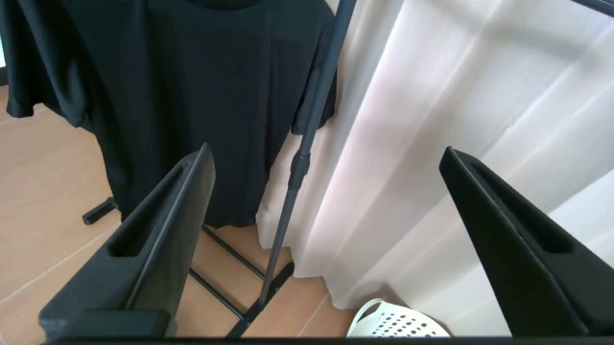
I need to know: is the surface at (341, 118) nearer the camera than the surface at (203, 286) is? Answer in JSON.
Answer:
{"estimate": true}
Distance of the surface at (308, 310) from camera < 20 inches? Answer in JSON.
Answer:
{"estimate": false}
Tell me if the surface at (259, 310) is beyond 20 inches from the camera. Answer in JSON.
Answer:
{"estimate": true}
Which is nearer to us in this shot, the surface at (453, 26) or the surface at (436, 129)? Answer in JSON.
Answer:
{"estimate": "surface at (453, 26)"}
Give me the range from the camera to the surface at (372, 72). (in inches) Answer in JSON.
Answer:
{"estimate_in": 22.0}
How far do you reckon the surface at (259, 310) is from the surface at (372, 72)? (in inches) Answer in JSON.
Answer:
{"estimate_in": 35.7}
